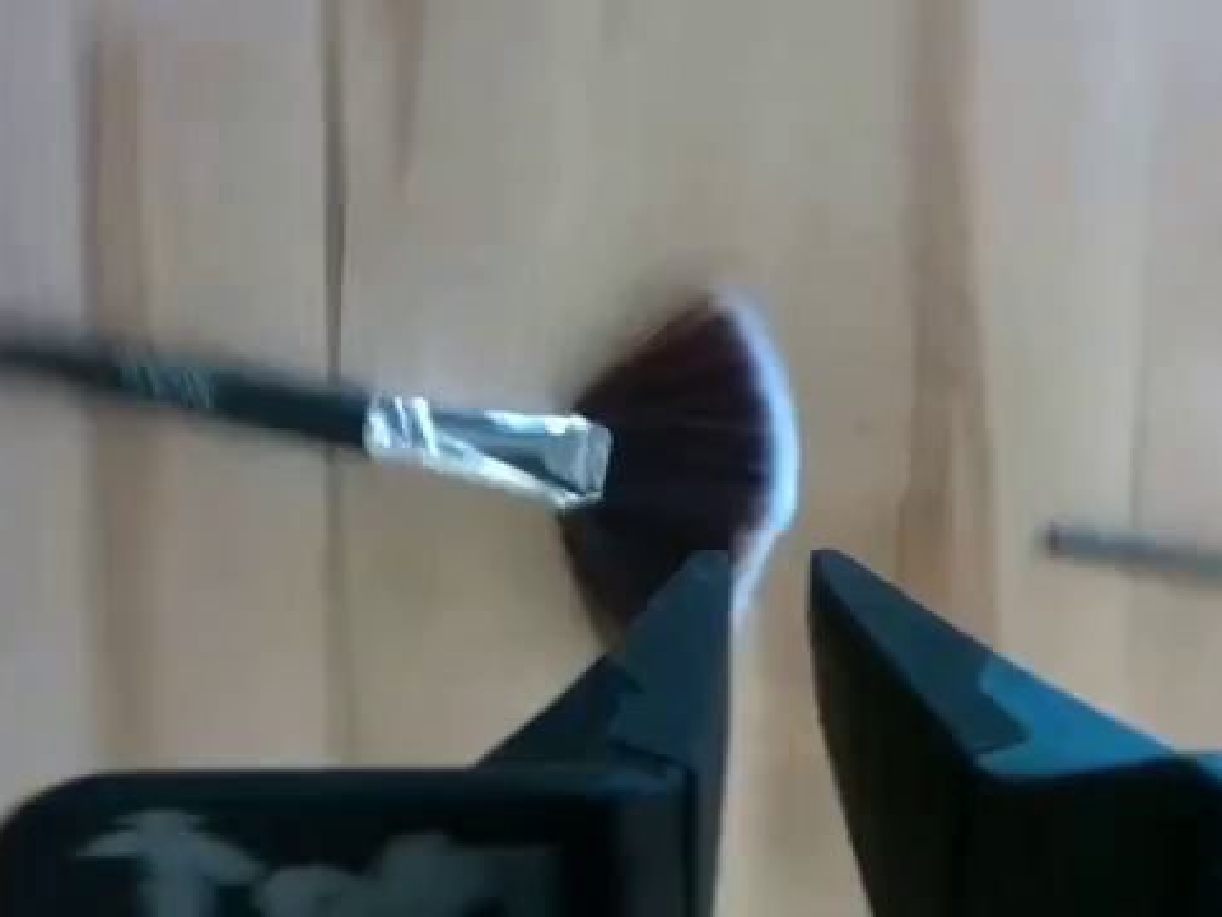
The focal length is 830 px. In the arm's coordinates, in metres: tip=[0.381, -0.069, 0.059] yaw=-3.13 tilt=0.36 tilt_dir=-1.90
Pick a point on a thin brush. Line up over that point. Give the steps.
Thin brush: pixel (688, 398)
Going straight down, the gripper lands at: (711, 533)
Offset right in the image ≈ -0.005 m
Offset up in the image ≈ 0.028 m
Image right, in the arm's axes = (cos(yaw), sin(yaw)) = (cos(-3.13), sin(-3.13)) = (-1.000, -0.012)
Image up, in the arm's axes = (-sin(yaw), cos(yaw)) = (0.012, -1.000)
Move = offset right × image right + offset up × image up = -0.005 × (-1.000, -0.012) + 0.028 × (0.012, -1.000) = (0.005, -0.028) m
Goal = tip + move = (0.381, -0.069) + (0.005, -0.028) = (0.386, -0.097) m
Distance to move = √(0.005² + (-0.028)²) = 0.028 m
Lined up to begin with (within 0.02 m)? 0.028 ≥ 0.02, so no
